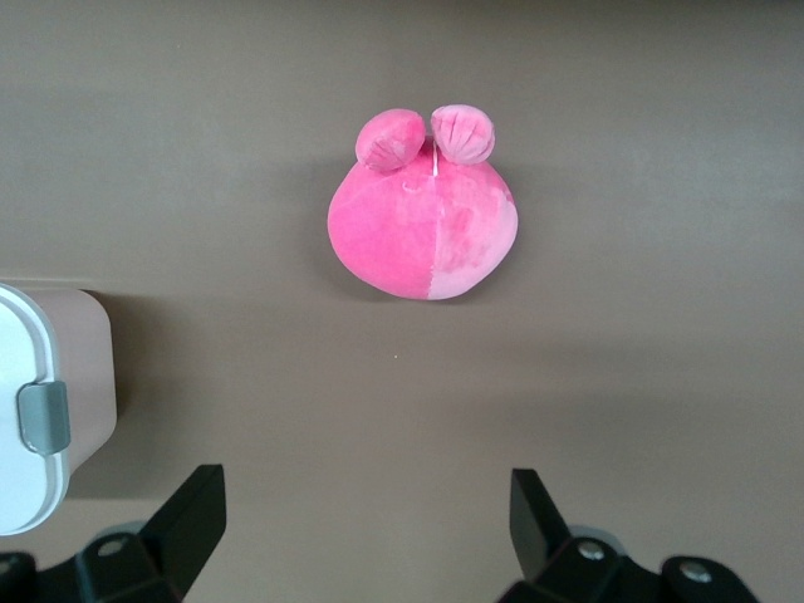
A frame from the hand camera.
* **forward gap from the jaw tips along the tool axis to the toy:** 10.6 in
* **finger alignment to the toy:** right: 1.1 in, up: 4.2 in
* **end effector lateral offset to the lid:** left: 12.3 in
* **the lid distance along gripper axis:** 10.0 in
